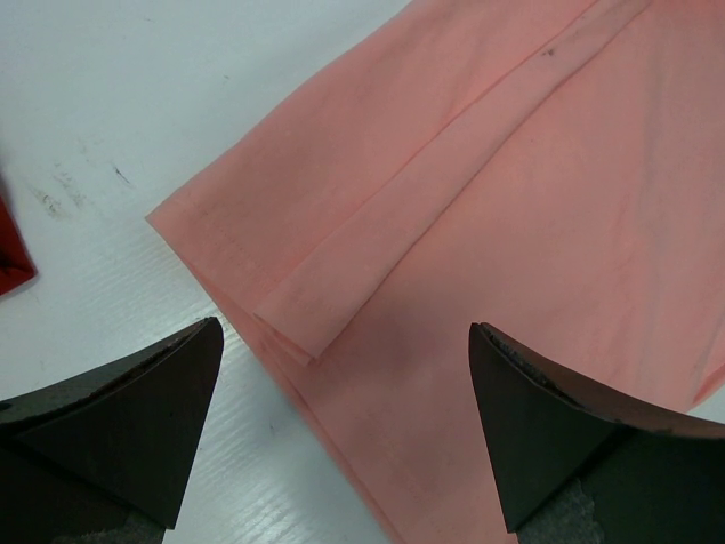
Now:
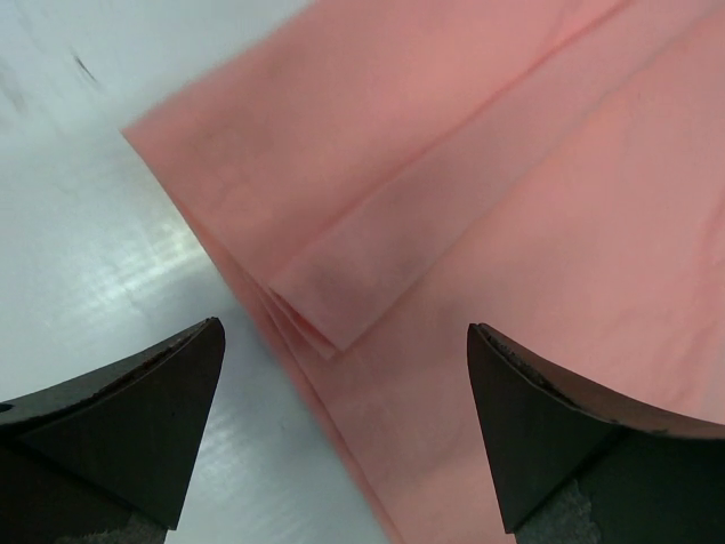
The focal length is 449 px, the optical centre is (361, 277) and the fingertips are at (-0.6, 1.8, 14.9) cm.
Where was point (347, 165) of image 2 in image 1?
[306, 221]
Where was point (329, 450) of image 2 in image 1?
[318, 445]
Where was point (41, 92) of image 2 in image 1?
[92, 192]
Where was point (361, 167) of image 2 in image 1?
[316, 221]
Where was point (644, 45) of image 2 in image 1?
[522, 103]
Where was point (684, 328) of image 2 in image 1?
[609, 315]
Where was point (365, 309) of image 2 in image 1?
[332, 321]
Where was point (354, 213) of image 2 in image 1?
[314, 253]
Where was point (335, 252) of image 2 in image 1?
[303, 283]
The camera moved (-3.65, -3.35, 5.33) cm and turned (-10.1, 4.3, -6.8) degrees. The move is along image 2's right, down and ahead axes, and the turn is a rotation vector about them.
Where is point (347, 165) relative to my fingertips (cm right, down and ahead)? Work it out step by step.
In image 1: (306, 221)
Lens distortion: small
Without the rotation = (306, 221) rotated by (10.1, -4.3, 6.8) degrees = (281, 128)
Disparity in x = 281 − 347 = -66 px
Pixels from centre = 281 − 361 = -80 px
Depth = (focal length × move right − pixels from centre × move ahead) / disparity = (449 × (-3.65) − (-80) × 5.33) / (-66) = (-1638.85 − (-426.4)) / (-66) = -1212.45 / (-66) = 18.4 cm
Right of the camera = (x − centre x) × depth / focal length = (347 − 361) × 18.4 / 449 = -0.6 cm
Down from the camera = (y − centre y) × depth / focal length = (165 − 277) × 18.4 / 449 = -4.6 cm
From the fingertips = (right, down, depth) − fingertips = (-0.6, -4.6, 18.4) − (-0.6, 1.8, 14.9) = (0.0, -6.4, 3.5) cm
If I closed now, would that point be between the fingertips? no
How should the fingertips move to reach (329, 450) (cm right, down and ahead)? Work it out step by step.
In image 1: (318, 445)
Lens distortion: small
Without the rotation = (318, 445) rotated by (10.1, -4.3, 6.8) degrees = (272, 353)
Disparity in y = 353 − 450 = -97 px
Pixels from centre = 353 − 277 = 76 px
Depth = (focal length × move down − pixels from centre × move ahead) / disparity = (449 × (-3.35) − 76 × 5.33) / (-97) = (-1504.15 − 405.08) / (-97) = -1909.23 / (-97) = 19.7 cm
Right of the camera = (x − centre x) × depth / focal length = (329 − 361) × 19.7 / 449 = -1.4 cm
Down from the camera = (y − centre y) × depth / focal length = (450 − 277) × 19.7 / 449 = 7.6 cm
From the fingertips = (right, down, depth) − fingertips = (-1.4, 7.6, 19.7) − (-0.6, 1.8, 14.9) = (-0.8, 5.8, 4.8) cm
If I closed now, would that point be between the fingertips? no
